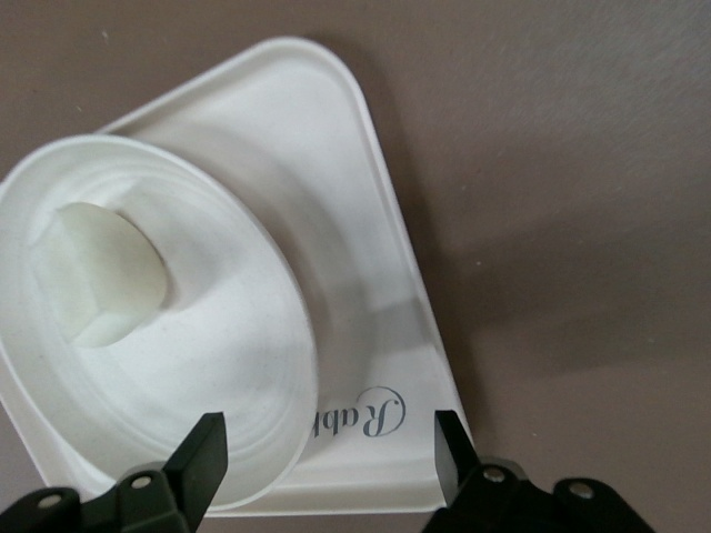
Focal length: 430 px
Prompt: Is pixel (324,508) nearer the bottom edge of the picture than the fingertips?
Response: Yes

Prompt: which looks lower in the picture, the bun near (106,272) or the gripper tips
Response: The gripper tips

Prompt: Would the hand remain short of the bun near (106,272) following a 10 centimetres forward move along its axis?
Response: No

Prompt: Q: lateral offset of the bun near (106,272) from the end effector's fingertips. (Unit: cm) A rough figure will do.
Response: left by 11

